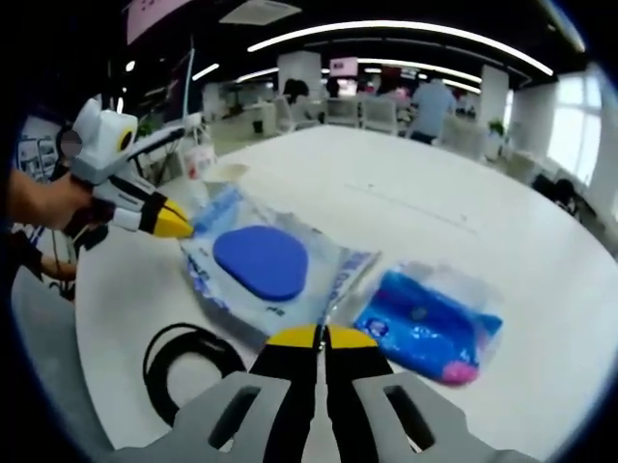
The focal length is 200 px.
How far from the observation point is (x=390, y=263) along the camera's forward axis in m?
0.237

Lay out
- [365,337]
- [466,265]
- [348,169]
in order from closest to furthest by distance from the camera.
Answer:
[365,337] → [466,265] → [348,169]

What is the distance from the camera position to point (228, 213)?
23.1cm

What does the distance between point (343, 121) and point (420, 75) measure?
1.508 m

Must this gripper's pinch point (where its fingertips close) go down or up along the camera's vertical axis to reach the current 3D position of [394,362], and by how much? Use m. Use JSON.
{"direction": "down", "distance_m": 0.057}

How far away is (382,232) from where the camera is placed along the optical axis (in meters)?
0.284

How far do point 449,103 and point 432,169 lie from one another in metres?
2.091

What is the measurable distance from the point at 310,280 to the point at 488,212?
41.9 centimetres

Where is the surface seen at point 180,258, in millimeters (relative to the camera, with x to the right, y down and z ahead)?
(-199, 34, 247)

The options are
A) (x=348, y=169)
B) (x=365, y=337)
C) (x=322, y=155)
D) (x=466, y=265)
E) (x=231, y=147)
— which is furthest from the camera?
(x=231, y=147)

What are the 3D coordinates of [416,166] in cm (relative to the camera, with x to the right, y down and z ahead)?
(27.8, -19.3, 50.6)

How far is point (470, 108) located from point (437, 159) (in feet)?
17.126

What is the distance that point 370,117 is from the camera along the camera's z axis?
7.076ft

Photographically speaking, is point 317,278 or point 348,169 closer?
point 317,278

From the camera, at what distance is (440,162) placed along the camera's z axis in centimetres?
55.7

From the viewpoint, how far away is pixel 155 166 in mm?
1366

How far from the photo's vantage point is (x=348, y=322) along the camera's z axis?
181 millimetres

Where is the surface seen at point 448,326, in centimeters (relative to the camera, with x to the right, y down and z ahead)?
(11.9, 8.4, 14.5)

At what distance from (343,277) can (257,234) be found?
0.112 m

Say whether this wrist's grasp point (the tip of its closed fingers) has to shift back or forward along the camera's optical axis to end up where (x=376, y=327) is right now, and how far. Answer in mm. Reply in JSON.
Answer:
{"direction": "forward", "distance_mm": 34}

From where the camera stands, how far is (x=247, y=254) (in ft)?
0.633

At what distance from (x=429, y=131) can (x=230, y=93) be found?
477.4 cm

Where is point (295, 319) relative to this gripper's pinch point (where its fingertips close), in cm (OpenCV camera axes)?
(-2.7, 0.7, 1.3)

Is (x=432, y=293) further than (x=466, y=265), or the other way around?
(x=466, y=265)

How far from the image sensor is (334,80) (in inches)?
82.53

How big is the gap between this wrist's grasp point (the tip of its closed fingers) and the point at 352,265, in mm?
45

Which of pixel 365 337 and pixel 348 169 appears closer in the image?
pixel 365 337
